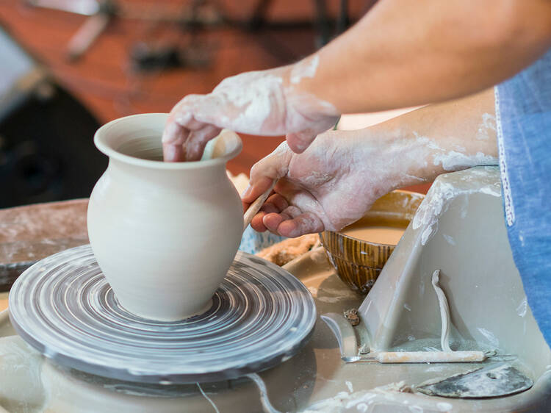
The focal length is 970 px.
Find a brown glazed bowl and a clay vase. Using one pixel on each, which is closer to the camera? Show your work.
Brown glazed bowl: at (366, 253), depth ≈ 103.5 cm
Clay vase: at (162, 219), depth ≈ 89.7 cm
Comparison: 89.7 < 103.5
Closer: clay vase
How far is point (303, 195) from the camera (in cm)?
113.3
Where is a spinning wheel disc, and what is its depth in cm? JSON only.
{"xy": [154, 346], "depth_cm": 89.2}
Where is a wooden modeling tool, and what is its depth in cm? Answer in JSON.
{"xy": [256, 206], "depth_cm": 106.1}
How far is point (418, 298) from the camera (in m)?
0.985
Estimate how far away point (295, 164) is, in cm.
109.3
